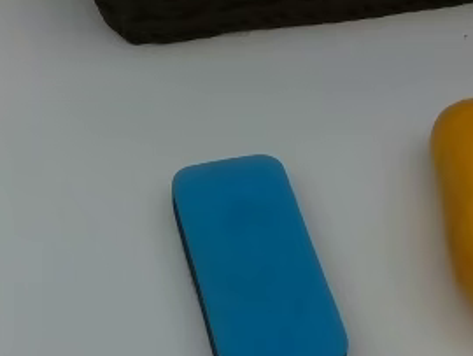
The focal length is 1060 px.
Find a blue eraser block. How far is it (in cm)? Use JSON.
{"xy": [258, 274], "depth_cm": 41.7}
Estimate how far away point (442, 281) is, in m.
0.43
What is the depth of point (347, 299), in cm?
42.7
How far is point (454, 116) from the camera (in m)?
0.44
